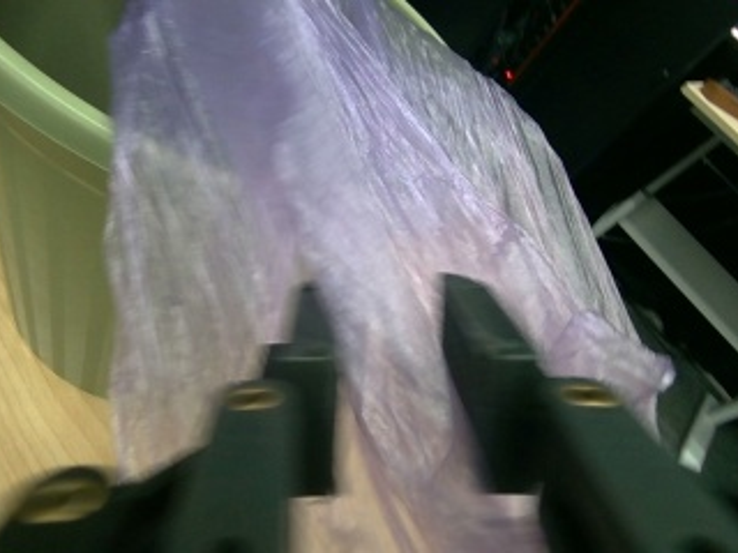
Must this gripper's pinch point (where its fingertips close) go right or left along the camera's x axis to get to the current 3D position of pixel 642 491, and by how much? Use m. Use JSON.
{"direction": "right", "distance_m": 0.024}

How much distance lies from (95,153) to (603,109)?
1.739m

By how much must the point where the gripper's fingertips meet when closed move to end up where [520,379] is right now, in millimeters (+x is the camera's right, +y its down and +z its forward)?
(18, 8, -39)

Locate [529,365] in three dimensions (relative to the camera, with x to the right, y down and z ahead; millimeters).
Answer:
(23, 13, 73)

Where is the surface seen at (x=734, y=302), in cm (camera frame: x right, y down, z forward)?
(123.1, 8.9, 173.4)

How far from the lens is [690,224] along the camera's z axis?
71.29 inches

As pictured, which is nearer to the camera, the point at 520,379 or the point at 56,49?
the point at 520,379

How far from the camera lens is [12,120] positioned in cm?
12.5

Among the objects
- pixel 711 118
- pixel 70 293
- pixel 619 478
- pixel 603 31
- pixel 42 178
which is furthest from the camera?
pixel 603 31

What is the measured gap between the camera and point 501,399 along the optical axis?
7.3 cm

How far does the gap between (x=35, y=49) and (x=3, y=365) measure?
15.6 centimetres

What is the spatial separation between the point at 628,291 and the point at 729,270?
0.347m

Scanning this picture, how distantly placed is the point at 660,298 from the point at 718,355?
0.283 metres

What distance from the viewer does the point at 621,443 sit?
59 millimetres

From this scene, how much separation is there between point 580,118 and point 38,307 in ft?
5.753

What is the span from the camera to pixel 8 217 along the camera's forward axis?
0.551ft

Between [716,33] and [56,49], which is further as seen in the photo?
[716,33]

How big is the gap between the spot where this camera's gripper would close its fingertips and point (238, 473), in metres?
0.064

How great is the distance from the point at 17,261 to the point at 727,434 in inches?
85.87

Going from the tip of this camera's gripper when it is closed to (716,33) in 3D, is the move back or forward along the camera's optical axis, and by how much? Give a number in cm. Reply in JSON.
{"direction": "forward", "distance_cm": 120.9}

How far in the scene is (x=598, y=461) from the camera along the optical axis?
0.056 metres

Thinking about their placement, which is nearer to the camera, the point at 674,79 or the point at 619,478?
the point at 619,478

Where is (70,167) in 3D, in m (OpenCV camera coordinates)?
(-0.080, -0.029, 0.131)

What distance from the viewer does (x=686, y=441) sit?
1668 millimetres

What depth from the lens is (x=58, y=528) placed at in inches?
1.91

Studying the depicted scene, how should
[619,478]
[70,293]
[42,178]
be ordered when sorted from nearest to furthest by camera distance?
[619,478] < [42,178] < [70,293]

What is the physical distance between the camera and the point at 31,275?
189mm
